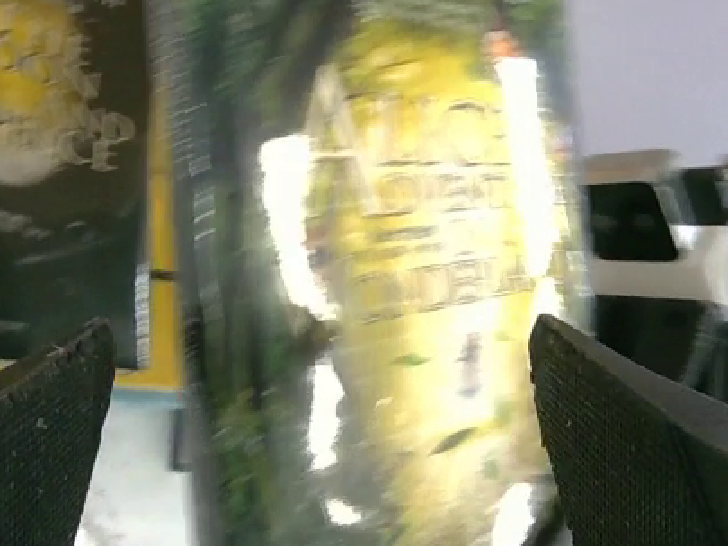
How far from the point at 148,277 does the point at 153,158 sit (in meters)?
0.065

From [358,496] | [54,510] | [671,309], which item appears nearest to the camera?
[54,510]

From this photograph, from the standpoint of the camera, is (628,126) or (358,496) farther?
(628,126)

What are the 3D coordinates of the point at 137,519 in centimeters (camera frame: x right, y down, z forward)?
(-12.0, 13.0, 37.3)

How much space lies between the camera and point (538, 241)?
0.213m

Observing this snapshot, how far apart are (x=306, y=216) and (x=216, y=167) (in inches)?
1.05

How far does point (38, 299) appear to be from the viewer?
0.979 feet

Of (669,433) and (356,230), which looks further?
(356,230)

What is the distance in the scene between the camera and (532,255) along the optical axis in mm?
211

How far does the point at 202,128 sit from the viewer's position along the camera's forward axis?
0.435ft

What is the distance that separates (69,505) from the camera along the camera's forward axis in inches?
4.62

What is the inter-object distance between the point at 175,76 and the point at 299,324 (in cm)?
5.8

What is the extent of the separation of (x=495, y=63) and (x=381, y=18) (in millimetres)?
45

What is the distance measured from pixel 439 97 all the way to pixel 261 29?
0.188ft

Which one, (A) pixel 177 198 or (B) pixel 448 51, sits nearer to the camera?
(A) pixel 177 198

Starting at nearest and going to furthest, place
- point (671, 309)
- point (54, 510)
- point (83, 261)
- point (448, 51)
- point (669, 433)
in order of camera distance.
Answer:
1. point (669, 433)
2. point (54, 510)
3. point (448, 51)
4. point (671, 309)
5. point (83, 261)

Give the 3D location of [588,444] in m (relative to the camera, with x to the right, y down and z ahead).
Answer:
(0.034, 0.026, 0.112)

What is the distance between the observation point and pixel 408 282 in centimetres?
17.7

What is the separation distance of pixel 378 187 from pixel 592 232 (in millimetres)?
158

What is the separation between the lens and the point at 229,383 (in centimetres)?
13.4

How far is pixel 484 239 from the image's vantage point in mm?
196

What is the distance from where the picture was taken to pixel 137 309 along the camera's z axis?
1.103 feet

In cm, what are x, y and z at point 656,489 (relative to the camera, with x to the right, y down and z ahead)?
(3.6, 2.6, 9.0)
